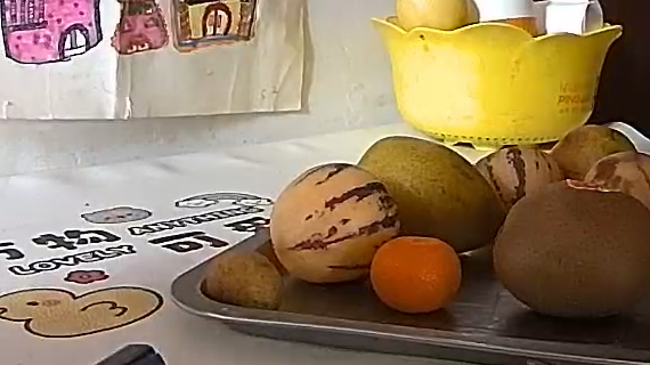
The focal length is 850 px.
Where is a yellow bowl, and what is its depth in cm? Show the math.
Location: (488, 84)
Endpoints: (393, 82), (595, 87)
Apparent size = √((595 − 393)² + (87 − 82)²) = 202 px
Real size ≈ 16.9 cm
Distance from the camera = focal length × real size ÷ apparent size = 850 × 16.9 ÷ 202 = 71.1 cm
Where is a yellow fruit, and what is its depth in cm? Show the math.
Location: (335, 213)
Endpoints: (291, 275), (370, 173)
Apparent size = √((370 − 291)² + (275 − 173)²) = 129 px
Real size ≈ 5.0 cm
Distance from the camera = focal length × real size ÷ apparent size = 850 × 5.0 ÷ 129 = 32.9 cm
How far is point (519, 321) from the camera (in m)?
0.295
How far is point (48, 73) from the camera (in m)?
0.512
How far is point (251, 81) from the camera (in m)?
0.662
